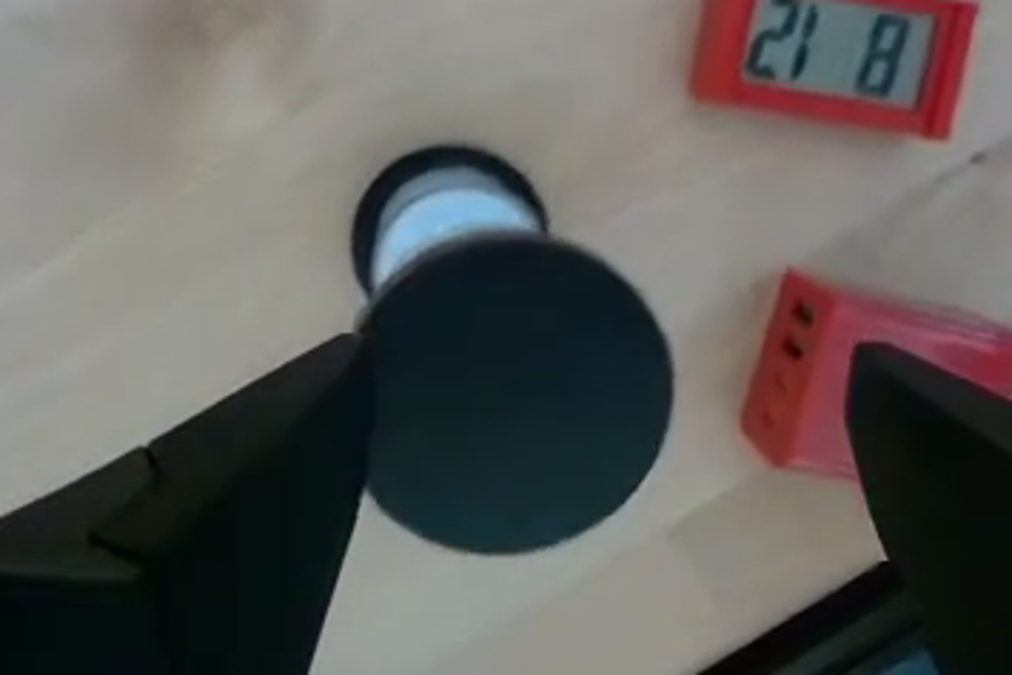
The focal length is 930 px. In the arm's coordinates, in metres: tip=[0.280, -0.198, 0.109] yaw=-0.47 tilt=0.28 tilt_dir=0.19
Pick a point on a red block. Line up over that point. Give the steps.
Red block: at (828, 317)
Spot straight below the gripper: (581, 348)
Gap right in the picture ≈ 0.082 m
Gap up in the picture ≈ -0.023 m (as if seen from straight overhead; perspective puts the point's pixel above the landing spot)
Picture right, in the arm's axes = (cos(yaw), sin(yaw)) = (cos(-0.47), sin(-0.47)) = (0.892, -0.453)
Picture up, in the arm's axes = (-sin(yaw), cos(yaw)) = (0.453, 0.892)
Move = gap right × picture right + gap up × picture up = 0.082 × (0.892, -0.453) + (-0.023) × (0.453, 0.892) = (0.063, -0.058) m
Target = tip + move = (0.280, -0.198) + (0.063, -0.058) = (0.343, -0.256) m
Distance to move = √(0.063² + (-0.058)²) = 0.086 m
Already lined up (within 0.02 m)? 0.086 ≥ 0.02, so no
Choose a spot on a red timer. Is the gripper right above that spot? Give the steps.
Red timer: at (828, 49)
Spot straight below the gripper: (581, 348)
Gap right in the picture ≈ 0.085 m
Gap up in the picture ≈ 0.039 m
Picture right, in the arm's axes = (cos(yaw), sin(yaw)) = (cos(-0.47), sin(-0.47)) = (0.892, -0.453)
Picture up, in the arm's axes = (-sin(yaw), cos(yaw)) = (0.453, 0.892)
Move = gap right × picture right + gap up × picture up = 0.085 × (0.892, -0.453) + 0.039 × (0.453, 0.892) = (0.093, -0.004) m
Target = tip + move = (0.280, -0.198) + (0.093, -0.004) = (0.373, -0.202) m
Distance to move = √(0.093² + (-0.004)²) = 0.093 m
Lined up (within 0.02 m)? 0.093 ≥ 0.02, so no
